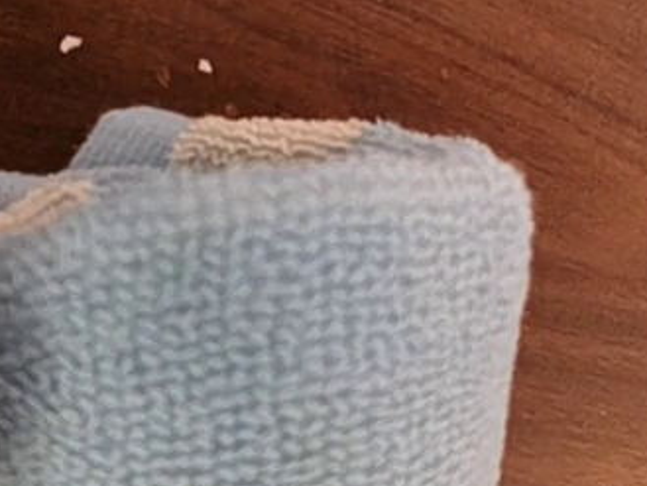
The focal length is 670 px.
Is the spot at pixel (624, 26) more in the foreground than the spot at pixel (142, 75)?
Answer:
nope
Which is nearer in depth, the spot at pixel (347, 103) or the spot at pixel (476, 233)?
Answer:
spot at pixel (476, 233)
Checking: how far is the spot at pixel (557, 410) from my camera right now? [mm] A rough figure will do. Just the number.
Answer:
118
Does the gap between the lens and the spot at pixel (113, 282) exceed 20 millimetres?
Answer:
yep
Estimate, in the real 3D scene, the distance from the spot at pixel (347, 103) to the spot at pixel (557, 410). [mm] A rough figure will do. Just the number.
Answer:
68
